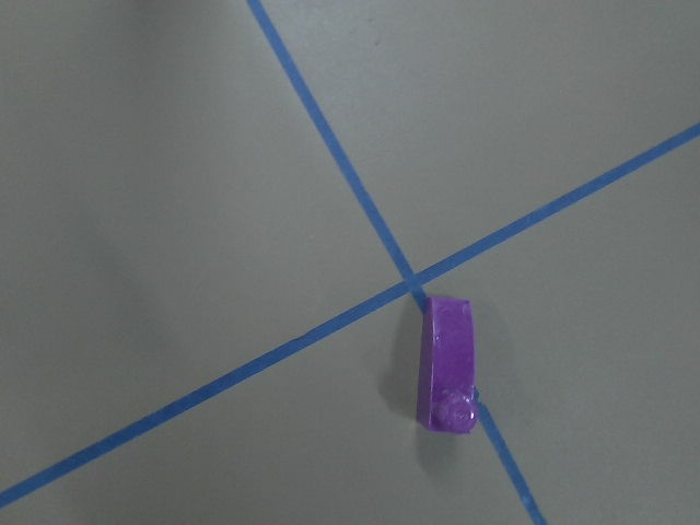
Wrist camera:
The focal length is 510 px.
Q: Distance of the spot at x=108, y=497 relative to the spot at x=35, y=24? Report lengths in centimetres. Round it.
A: 36 cm.
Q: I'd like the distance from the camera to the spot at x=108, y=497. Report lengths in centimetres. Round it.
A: 36 cm.
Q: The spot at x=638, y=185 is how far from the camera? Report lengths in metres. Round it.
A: 0.43 m.
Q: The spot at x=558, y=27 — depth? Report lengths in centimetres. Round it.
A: 44 cm.
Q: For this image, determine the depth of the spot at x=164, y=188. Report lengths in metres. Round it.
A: 0.39 m.
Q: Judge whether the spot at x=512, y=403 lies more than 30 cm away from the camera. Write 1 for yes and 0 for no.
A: 1
